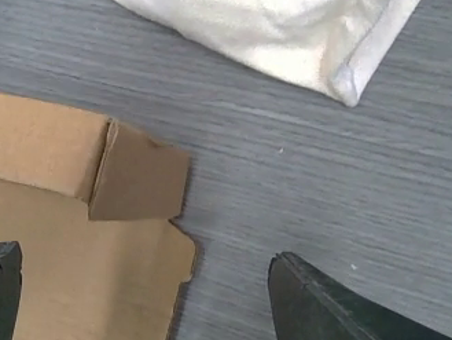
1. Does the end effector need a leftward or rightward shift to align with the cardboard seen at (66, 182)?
left
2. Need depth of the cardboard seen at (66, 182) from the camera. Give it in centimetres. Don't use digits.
fourteen centimetres
